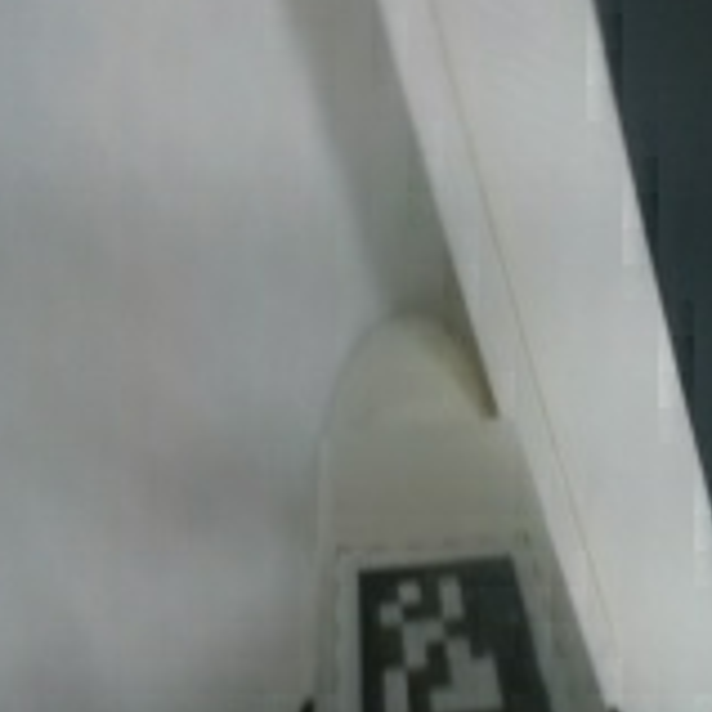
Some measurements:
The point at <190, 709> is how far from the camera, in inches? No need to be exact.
6 inches from the camera.
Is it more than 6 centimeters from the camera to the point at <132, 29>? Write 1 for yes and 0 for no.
1
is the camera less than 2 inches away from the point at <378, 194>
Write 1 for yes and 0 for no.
0
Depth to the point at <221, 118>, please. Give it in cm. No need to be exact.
About 13 centimeters.
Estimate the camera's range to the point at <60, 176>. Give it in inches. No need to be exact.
It's about 5 inches away.
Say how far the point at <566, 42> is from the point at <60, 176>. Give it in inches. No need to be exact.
Just about 4 inches.
